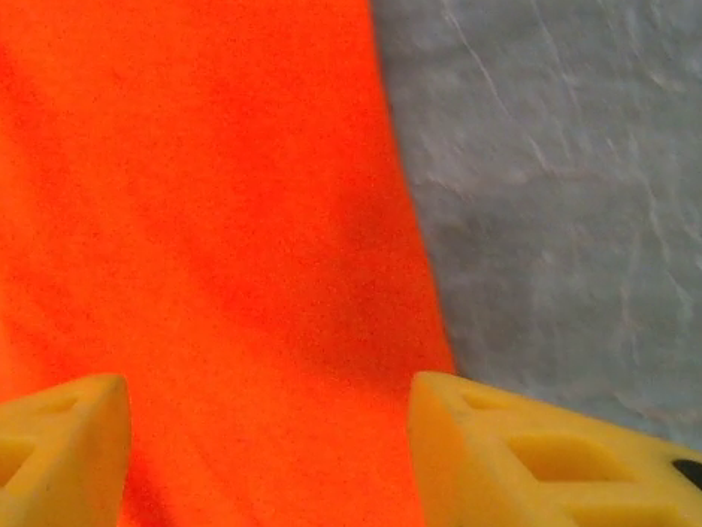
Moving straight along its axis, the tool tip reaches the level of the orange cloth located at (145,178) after 87 millimeters.
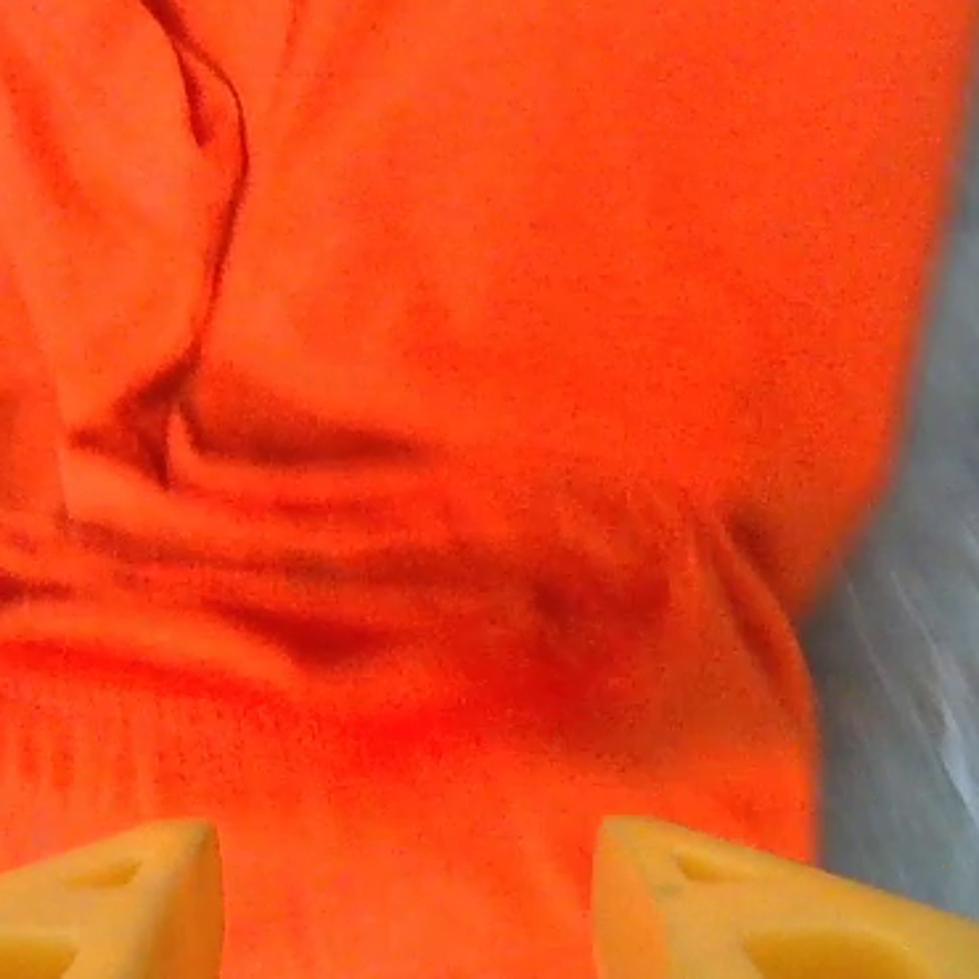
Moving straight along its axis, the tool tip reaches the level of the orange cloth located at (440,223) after 78 millimeters.
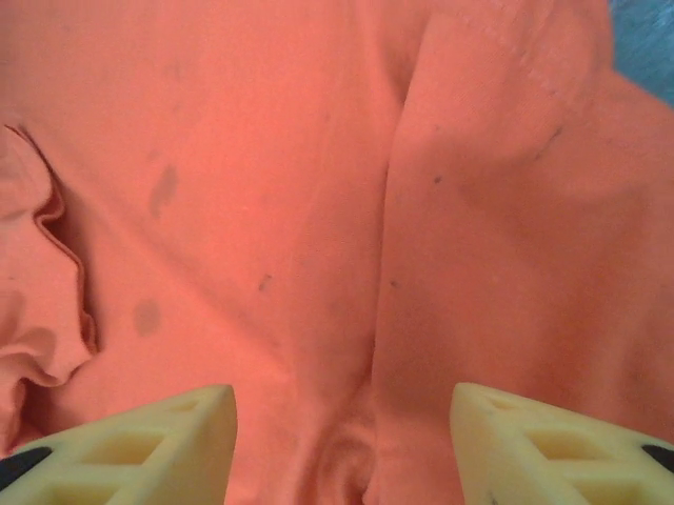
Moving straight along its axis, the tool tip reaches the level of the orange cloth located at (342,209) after 64 millimeters.
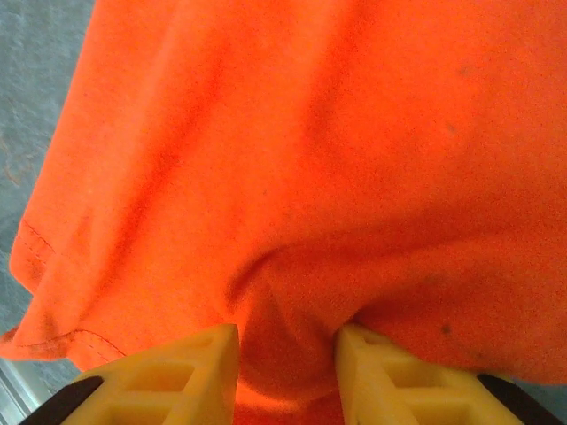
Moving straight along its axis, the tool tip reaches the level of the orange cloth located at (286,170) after 19 millimeters.
